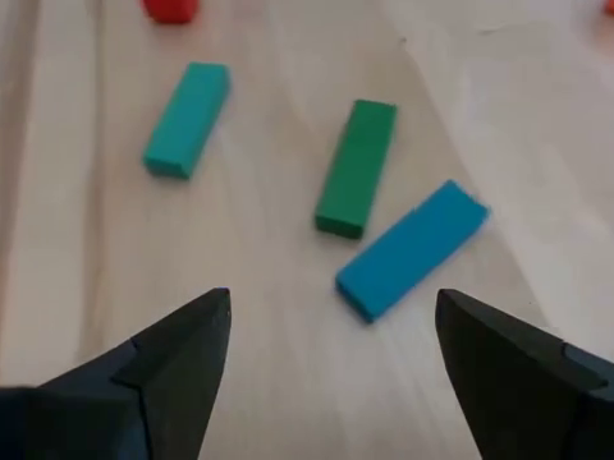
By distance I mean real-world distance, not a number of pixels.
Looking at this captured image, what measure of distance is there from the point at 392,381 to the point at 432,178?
0.333 ft

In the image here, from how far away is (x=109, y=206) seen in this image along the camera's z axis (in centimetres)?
21.2

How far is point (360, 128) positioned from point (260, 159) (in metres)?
0.05

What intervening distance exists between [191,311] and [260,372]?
92mm

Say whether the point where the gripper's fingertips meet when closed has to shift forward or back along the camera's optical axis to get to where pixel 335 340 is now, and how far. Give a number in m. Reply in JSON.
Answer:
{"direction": "forward", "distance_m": 0.065}

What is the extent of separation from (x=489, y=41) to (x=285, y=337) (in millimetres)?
215

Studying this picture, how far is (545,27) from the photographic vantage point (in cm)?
25.7

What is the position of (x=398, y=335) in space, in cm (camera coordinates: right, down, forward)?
(3.8, 4.4, 17.5)

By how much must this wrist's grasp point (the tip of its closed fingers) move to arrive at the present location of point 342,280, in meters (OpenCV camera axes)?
(0.007, 0.002, 0.064)

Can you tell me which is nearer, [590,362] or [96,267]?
[590,362]

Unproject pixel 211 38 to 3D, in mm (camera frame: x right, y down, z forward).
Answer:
(-63, -125, 269)

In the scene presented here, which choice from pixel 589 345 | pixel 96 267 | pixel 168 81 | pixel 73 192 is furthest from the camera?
pixel 168 81

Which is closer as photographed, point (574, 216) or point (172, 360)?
point (172, 360)

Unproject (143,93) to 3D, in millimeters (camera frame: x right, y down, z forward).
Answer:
(-99, -83, 249)

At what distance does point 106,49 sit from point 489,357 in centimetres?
29.2

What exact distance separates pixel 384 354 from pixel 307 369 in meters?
0.03

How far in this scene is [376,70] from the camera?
0.25 meters

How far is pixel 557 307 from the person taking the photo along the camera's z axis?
0.18 meters

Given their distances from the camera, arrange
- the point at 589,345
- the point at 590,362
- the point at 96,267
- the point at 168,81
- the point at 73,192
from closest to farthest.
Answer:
the point at 590,362, the point at 589,345, the point at 96,267, the point at 73,192, the point at 168,81

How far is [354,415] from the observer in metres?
0.16

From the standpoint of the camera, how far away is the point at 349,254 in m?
0.19

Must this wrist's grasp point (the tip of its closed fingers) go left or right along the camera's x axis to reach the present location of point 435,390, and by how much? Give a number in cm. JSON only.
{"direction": "right", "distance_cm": 4.3}

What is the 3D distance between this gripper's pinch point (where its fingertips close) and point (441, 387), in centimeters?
8.4

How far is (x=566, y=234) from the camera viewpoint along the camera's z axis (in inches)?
7.56

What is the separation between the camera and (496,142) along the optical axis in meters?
0.22

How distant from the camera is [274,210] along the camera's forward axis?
0.676 ft

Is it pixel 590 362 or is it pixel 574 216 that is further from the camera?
pixel 574 216
